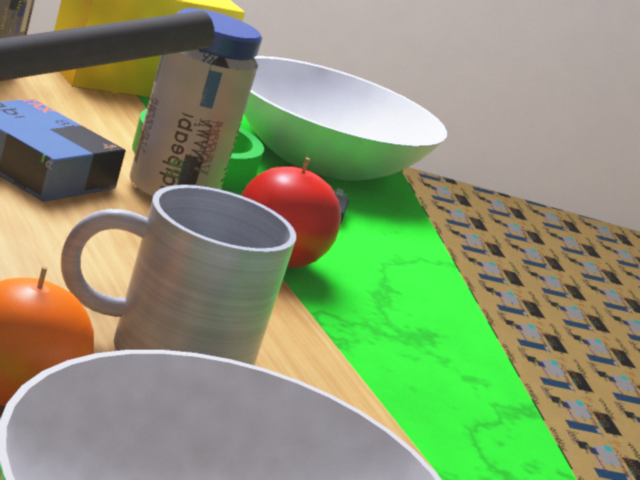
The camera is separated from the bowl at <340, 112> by 113.3 cm.
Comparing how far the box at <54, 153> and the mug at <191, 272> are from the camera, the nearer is the mug.
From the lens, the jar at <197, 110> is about 84.6 cm away.
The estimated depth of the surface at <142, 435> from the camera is 57.1 cm.
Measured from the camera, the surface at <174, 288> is 64.2 cm away.
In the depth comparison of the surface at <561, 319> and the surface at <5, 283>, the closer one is the surface at <5, 283>.
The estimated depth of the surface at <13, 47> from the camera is 68.0 cm.
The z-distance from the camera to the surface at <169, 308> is 64.6 cm.
